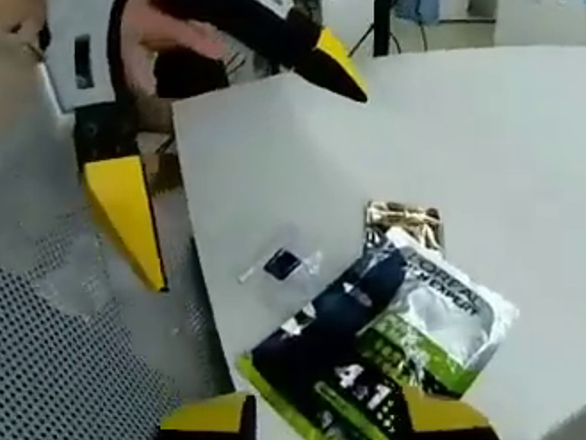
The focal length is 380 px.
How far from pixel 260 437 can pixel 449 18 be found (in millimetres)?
3847

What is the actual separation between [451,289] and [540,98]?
1.302 feet

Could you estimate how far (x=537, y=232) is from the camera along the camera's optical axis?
0.883ft

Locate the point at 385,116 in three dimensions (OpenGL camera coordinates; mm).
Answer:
(106, 121, -416)

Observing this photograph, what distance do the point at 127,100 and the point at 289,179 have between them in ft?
0.758

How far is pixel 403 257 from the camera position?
265mm

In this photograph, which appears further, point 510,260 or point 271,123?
point 271,123

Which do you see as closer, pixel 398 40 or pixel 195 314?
pixel 195 314

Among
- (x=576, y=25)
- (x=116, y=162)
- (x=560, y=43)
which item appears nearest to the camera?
(x=116, y=162)

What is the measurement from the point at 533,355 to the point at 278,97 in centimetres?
41.4

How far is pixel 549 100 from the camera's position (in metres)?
0.442

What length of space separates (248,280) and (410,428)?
19.7cm

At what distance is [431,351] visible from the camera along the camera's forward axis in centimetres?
20.7

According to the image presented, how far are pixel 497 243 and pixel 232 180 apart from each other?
243 mm

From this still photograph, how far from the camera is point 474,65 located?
20.95 inches

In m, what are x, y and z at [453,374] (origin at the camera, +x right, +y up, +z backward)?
(0.093, -0.092, -0.194)

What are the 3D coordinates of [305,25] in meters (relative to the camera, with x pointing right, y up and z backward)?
(0.005, 0.106, -0.185)

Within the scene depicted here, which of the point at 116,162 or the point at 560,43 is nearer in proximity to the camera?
the point at 116,162

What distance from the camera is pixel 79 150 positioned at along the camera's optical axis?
0.116 meters

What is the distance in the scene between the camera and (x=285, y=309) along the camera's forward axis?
0.247 m

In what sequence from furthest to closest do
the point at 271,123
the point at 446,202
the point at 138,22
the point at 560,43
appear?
1. the point at 560,43
2. the point at 271,123
3. the point at 446,202
4. the point at 138,22

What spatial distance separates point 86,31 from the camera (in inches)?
4.60

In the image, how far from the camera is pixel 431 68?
0.522 m
